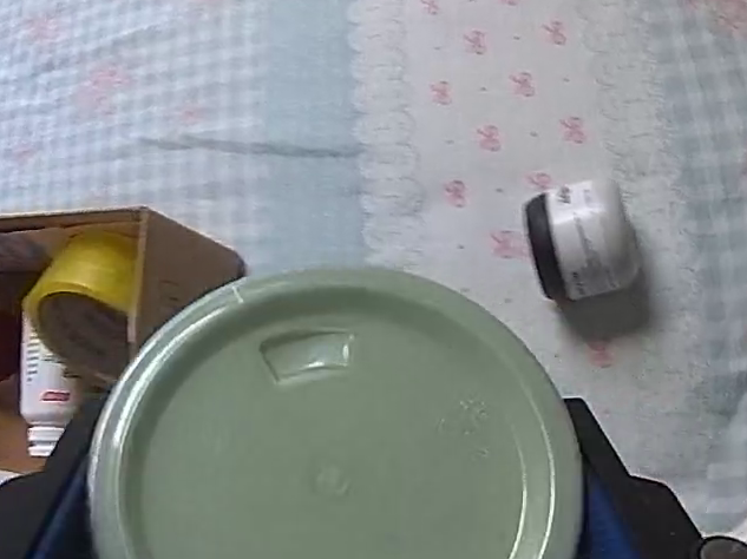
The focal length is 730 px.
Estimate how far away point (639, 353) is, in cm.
33.1
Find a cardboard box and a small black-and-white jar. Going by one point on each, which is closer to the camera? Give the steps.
Cardboard box: pixel (200, 256), depth ~ 39.1 cm
Small black-and-white jar: pixel (583, 250), depth ~ 31.0 cm
Compare the depths: 31.0 < 39.1
Closer to the camera: small black-and-white jar
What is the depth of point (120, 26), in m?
0.53
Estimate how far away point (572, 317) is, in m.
0.35
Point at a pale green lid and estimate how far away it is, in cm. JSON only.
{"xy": [328, 502], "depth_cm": 8.9}
